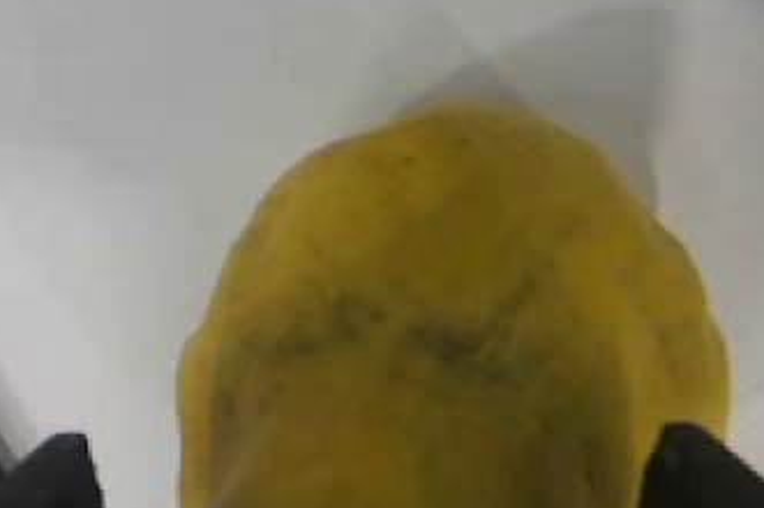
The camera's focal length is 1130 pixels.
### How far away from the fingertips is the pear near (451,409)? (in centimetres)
1.4 centimetres

